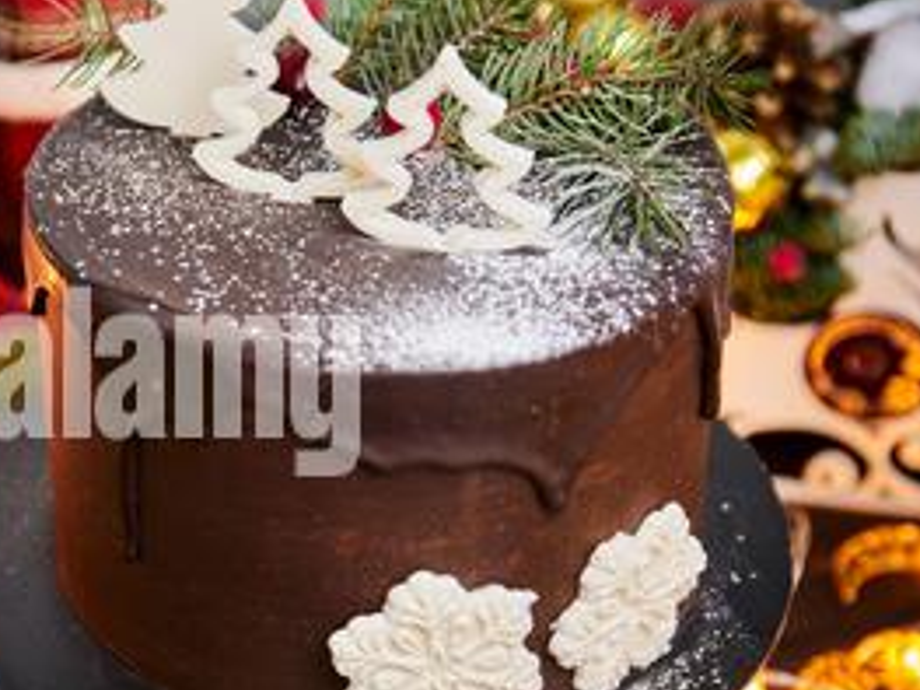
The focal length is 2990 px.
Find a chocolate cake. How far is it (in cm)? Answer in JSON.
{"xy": [446, 411], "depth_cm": 78.1}
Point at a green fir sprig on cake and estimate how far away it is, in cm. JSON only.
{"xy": [519, 54], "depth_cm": 85.8}
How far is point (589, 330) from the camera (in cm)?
78.5
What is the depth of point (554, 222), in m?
0.825
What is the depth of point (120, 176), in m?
0.854
